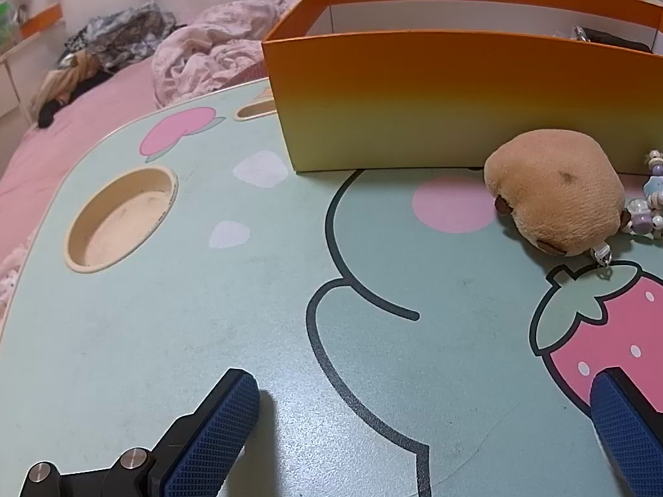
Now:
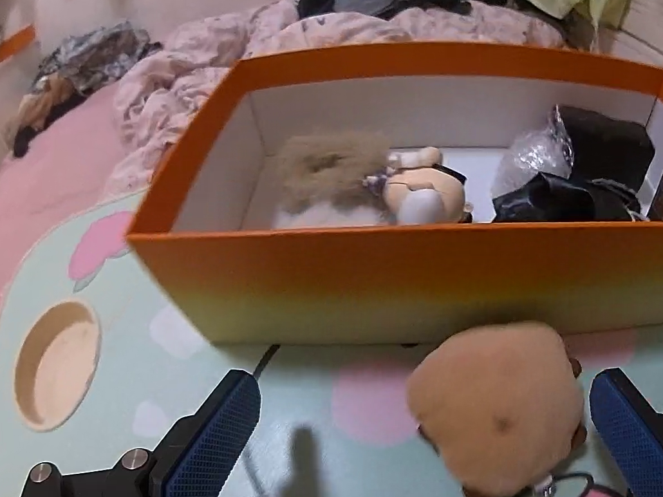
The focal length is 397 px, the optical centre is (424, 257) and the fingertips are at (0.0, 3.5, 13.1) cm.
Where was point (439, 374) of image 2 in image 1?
[512, 149]
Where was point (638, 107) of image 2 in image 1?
[644, 34]
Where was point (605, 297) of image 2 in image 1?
[630, 123]
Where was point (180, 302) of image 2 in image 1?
[285, 118]
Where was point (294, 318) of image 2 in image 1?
[386, 128]
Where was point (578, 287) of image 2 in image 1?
[610, 106]
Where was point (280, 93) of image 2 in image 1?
[354, 8]
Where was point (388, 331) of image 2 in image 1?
[461, 149]
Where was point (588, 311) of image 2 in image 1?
[617, 144]
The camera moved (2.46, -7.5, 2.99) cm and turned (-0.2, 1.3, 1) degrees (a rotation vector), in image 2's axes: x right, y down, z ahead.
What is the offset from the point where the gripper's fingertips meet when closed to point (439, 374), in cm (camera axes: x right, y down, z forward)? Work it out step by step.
Match in image 1: (512, 149)
Lens distortion: small
Without the rotation = (512, 149) rotated by (0.2, -1.3, -1) degrees = (501, 147)
Shift in y = 147 − 374 = -227 px
Pixels from centre = 147 − 257 = -110 px
Depth = (focal length × move down − pixels from centre × move ahead) ÷ shift = (397 × (-7.5) − (-110) × 2.99) ÷ (-227) = (-2977.5 − (-328.9)) ÷ (-227) = -2648.6 ÷ (-227) = 11.7 cm
Right of the camera = (x − centre x) × depth ÷ focal length = (439 − 424) × 11.7 ÷ 397 = 0.4 cm
Down from the camera = (y − centre y) × depth ÷ focal length = (374 − 257) × 11.7 ÷ 397 = 3.4 cm
Offset = (right, down, depth) − fingertips = (0.4, 3.4, 11.7) − (0.0, 3.5, 13.1) = (0.4, -0.1, -1.4) cm
Between the fingers? yes
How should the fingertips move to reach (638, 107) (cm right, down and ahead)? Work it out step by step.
Match in image 1: (644, 34)
Lens distortion: too large to triangulate
Depth by eye ≈ 19.4 cm
Right of the camera ≈ 12.5 cm
Down from the camera ≈ -8.7 cm
Offset = (right, down, depth) − fingertips = (12.5, -8.7, 19.4) − (0.0, 3.5, 13.1) = (12.5, -12.2, 6.3) cm
Between the fingers? no
